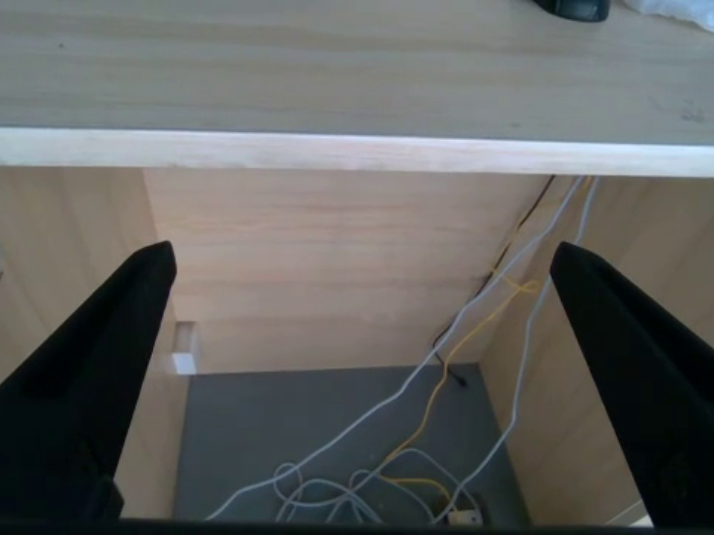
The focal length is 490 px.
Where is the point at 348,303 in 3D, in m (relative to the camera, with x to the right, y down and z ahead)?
(-0.021, 0.077, 1.016)

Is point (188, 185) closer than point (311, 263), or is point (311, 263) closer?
point (188, 185)

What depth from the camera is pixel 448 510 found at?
1.011m

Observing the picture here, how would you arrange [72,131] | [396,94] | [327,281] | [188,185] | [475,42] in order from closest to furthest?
[72,131] → [396,94] → [475,42] → [188,185] → [327,281]

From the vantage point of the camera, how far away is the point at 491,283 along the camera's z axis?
3.320 ft

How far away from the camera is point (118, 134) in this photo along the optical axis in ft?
0.711

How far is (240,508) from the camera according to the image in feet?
3.139

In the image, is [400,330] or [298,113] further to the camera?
[400,330]

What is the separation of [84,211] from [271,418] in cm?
69.4

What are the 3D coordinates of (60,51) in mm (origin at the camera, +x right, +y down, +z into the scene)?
(-155, -113, 250)

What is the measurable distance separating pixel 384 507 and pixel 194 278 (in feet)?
1.965

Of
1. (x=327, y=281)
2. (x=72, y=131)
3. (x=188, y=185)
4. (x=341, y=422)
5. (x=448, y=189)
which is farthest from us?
(x=341, y=422)

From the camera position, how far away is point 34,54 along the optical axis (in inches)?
9.73

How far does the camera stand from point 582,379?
0.880 m

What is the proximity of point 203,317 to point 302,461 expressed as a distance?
0.368 m

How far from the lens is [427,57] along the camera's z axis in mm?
275

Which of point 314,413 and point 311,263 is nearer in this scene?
point 311,263

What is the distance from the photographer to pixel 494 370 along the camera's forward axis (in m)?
1.156

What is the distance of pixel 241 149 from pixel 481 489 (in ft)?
3.397

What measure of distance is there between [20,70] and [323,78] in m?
0.150

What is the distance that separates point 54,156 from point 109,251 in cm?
38.2

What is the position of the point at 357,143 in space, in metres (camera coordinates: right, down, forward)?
(0.000, -0.057, 0.232)

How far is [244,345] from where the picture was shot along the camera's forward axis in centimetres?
106.0
